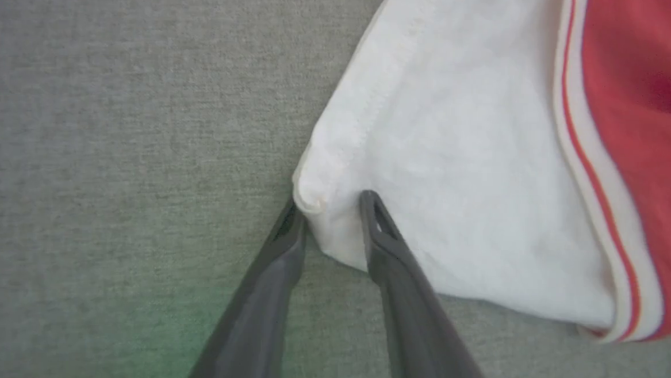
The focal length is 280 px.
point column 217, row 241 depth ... 3.2 inches.
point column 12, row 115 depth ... 3.1 inches.
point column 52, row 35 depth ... 3.4 inches.
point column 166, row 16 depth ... 3.7 inches.
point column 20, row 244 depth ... 2.9 inches.
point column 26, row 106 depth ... 3.2 inches.
